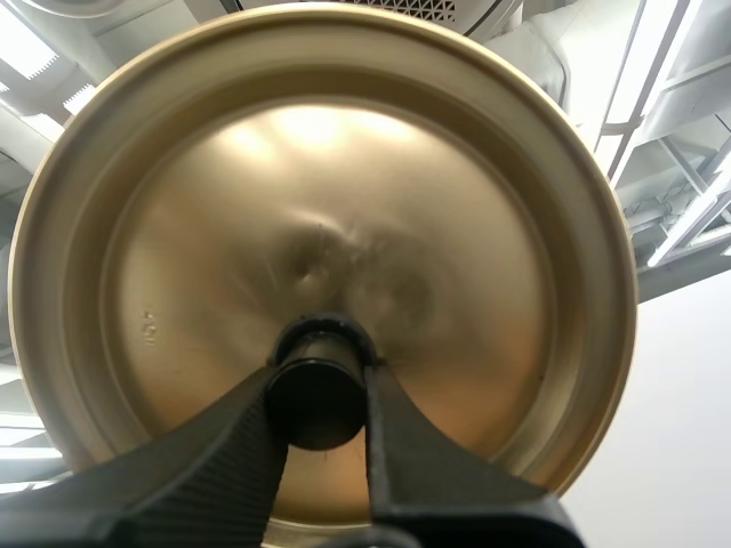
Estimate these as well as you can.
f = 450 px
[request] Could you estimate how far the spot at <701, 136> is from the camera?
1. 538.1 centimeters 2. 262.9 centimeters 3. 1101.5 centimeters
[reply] 2
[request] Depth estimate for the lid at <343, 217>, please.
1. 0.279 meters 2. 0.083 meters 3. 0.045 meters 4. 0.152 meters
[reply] 4
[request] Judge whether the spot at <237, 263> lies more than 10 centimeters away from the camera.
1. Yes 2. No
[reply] 1
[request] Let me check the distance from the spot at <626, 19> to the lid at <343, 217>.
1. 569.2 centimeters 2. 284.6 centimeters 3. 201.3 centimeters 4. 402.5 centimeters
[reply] 3
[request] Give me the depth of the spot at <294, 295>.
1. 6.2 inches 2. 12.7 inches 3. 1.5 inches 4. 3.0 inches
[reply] 1
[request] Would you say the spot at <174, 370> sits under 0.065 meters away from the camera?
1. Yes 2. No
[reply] 2
